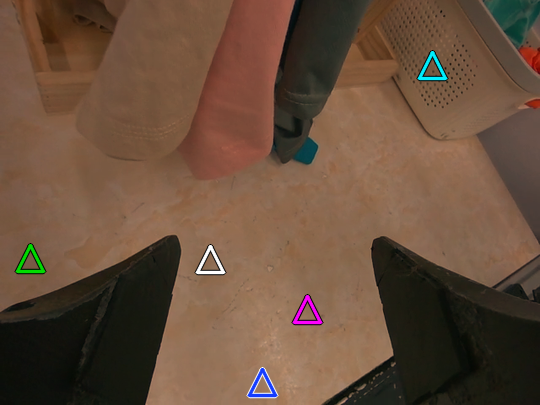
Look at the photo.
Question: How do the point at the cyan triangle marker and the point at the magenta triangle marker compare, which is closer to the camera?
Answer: the point at the magenta triangle marker

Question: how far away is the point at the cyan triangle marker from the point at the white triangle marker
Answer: 51.7 cm

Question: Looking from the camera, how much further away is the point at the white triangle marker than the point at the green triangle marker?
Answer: 7.1 cm

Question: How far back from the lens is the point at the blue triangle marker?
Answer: 35.8 cm

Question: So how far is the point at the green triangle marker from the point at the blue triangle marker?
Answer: 26.7 cm

